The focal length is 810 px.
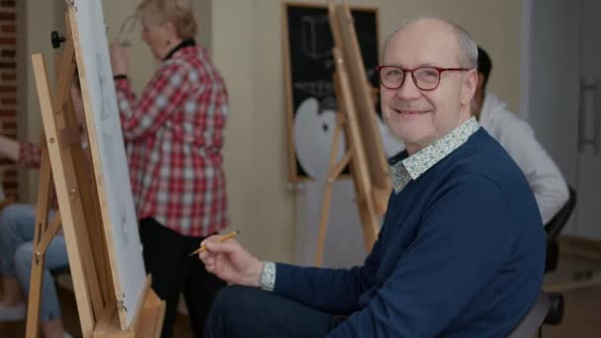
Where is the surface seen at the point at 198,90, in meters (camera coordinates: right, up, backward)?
(-0.34, 0.26, -2.70)

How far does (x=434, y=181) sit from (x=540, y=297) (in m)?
0.28

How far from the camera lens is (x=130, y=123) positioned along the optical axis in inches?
104

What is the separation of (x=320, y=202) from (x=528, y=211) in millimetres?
2469

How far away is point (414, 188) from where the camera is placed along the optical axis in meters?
1.52

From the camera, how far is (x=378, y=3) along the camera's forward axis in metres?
4.50

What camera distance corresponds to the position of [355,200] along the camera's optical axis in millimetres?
2951

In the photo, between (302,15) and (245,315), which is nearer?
(245,315)

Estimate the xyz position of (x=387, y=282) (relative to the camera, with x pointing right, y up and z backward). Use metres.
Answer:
(0.15, -0.19, -1.38)

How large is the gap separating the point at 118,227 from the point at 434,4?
3.50 meters

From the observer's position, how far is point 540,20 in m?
6.13

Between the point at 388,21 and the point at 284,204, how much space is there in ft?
4.03

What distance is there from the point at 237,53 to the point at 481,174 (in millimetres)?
2607

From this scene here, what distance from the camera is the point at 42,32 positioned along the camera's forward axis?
3889 millimetres

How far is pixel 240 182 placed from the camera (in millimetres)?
3930

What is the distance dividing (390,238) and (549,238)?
180 centimetres

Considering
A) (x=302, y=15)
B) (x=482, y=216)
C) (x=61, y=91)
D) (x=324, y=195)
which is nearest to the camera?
(x=482, y=216)

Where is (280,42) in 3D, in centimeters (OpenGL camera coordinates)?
(-10, 63, -408)

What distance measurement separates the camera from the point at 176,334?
382cm

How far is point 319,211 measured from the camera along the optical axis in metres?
3.83

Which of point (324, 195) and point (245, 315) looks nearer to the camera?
point (245, 315)

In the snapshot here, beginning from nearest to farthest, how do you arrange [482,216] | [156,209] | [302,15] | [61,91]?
[482,216], [61,91], [156,209], [302,15]

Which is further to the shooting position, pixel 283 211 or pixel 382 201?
pixel 283 211
